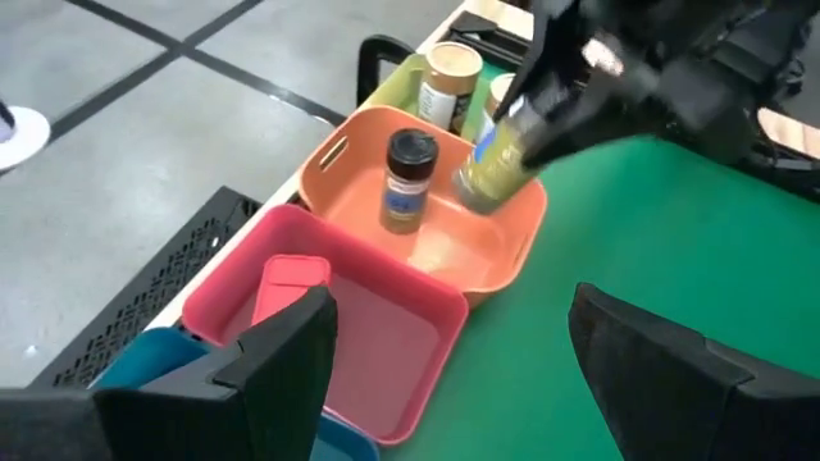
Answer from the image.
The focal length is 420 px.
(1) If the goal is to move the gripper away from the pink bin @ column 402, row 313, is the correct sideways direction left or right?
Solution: right
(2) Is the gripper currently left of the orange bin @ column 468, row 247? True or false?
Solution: True.
